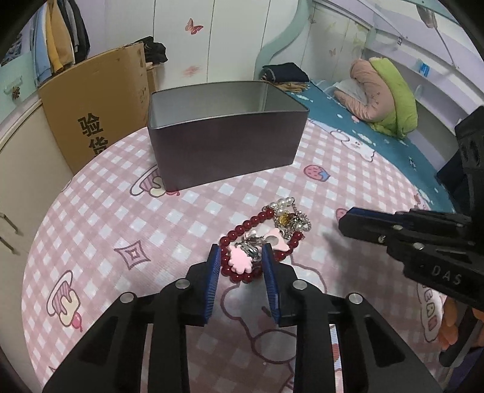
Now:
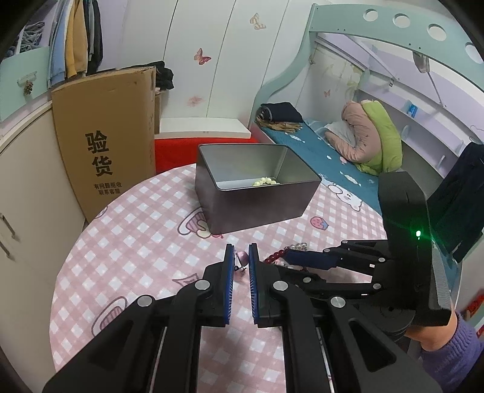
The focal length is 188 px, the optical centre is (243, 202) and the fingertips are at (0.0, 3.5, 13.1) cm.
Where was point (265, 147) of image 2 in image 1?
[239, 84]
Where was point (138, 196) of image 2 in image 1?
[100, 162]
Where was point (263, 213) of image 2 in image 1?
[233, 161]
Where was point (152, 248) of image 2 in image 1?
[101, 214]
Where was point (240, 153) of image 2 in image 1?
[206, 95]
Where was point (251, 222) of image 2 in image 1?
[218, 173]
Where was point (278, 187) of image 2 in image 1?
[241, 118]
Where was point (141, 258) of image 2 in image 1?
[89, 226]
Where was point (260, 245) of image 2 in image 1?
[226, 201]
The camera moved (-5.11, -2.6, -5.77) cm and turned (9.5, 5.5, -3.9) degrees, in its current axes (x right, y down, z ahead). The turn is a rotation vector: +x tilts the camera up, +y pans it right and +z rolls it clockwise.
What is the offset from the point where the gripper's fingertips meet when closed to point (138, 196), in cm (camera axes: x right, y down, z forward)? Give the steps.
Match in image 1: (100, 162)
Lens distortion: too large to triangulate
Estimated depth ≈ 23.0 cm
Right of the camera ≈ -14.5 cm
Down from the camera ≈ -0.8 cm
Offset = (right, down, depth) - fingertips = (-14.5, -0.8, 23.0) - (0.0, 3.5, 13.1) = (-14.5, -4.3, 9.9) cm
Between the fingers? no
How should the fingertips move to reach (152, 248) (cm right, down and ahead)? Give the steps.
Match in image 1: (101, 214)
Lens distortion: too large to triangulate
Estimated depth ≈ 18.3 cm
Right of the camera ≈ -9.9 cm
Down from the camera ≈ 5.0 cm
Offset = (right, down, depth) - fingertips = (-9.9, 5.0, 18.3) - (0.0, 3.5, 13.1) = (-9.9, 1.5, 5.2) cm
Between the fingers? no
